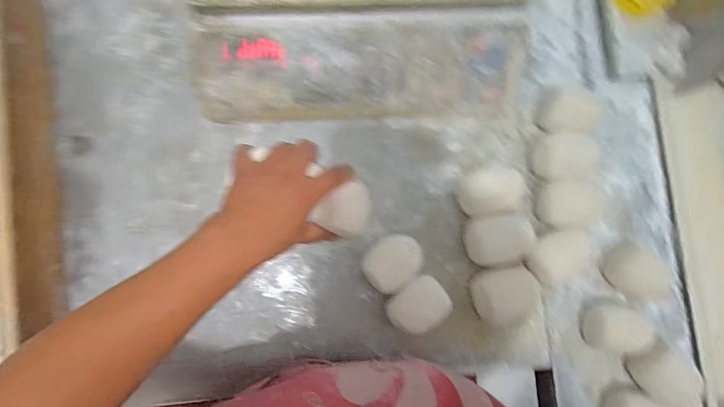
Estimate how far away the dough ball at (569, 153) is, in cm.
44.7
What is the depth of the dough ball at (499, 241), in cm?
43.3
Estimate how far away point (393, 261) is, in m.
0.411
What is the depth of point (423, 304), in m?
0.394
